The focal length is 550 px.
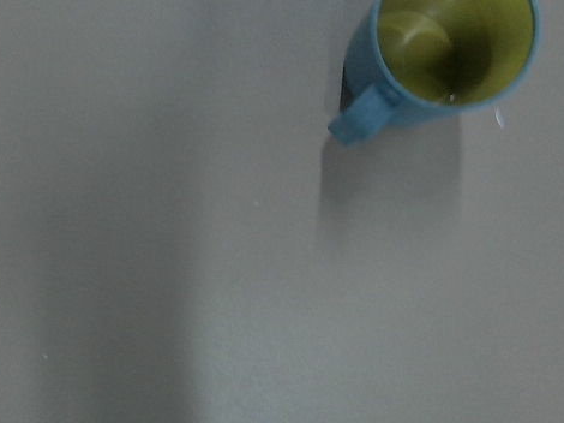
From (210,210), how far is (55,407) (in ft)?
0.528

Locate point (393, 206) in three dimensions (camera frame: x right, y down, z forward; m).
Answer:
(0.074, -0.004, 0.372)

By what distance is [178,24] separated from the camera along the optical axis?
0.354 meters

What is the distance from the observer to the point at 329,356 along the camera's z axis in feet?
1.226

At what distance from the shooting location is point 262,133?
0.362 metres

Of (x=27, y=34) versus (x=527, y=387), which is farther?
(x=527, y=387)

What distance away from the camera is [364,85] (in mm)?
318

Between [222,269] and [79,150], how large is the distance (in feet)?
0.394

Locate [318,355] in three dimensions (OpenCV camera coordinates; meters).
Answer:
(0.024, 0.095, 0.373)

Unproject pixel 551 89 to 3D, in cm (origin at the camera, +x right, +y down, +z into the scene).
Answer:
(18.2, -8.3, 37.5)

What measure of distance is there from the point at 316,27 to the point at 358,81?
2.31 inches

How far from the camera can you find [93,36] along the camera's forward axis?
0.350m

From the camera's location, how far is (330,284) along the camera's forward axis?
1.219 feet

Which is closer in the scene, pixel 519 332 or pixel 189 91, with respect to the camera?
pixel 189 91

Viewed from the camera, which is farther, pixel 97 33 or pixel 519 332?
pixel 519 332

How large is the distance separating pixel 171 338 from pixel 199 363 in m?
0.025

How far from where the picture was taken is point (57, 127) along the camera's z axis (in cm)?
35.2

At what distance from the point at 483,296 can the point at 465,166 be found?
0.289 feet

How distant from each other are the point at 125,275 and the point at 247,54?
16.5cm

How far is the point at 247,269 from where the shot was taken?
1.203 feet

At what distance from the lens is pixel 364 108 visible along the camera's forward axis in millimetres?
280
